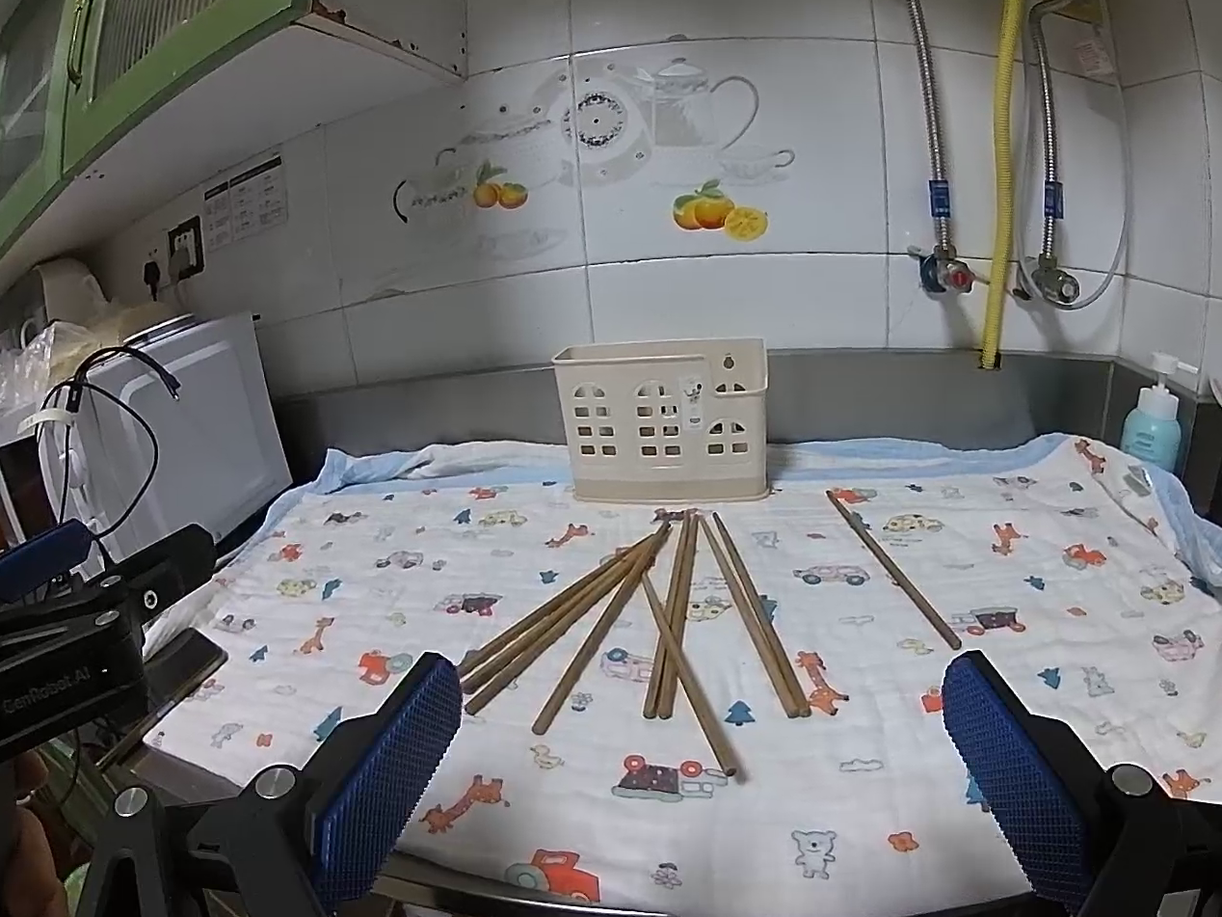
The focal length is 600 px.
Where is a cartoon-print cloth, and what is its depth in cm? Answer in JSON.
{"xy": [850, 816], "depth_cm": 24.9}
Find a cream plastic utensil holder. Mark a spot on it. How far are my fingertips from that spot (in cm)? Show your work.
Where the fingertips would meet: at (701, 655), depth ≈ 12.9 cm
Cream plastic utensil holder: at (662, 420), depth ≈ 53.5 cm
Forward = object depth - fingertip depth = 53.5 - 12.9 = 40.6 cm
Right of the fingertips ≈ -3.2 cm
Down from the fingertips ≈ -10.0 cm
Distance = √(forward² + right² + down²) = √(40.6² + (-3.2)² + (-10.0)²) = 41.9 cm
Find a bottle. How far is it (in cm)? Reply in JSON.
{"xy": [1150, 433], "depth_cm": 46.9}
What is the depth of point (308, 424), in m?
0.678
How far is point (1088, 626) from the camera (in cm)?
34.6
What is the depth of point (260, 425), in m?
0.594
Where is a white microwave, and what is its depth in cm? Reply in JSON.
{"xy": [224, 468], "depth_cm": 53.1}
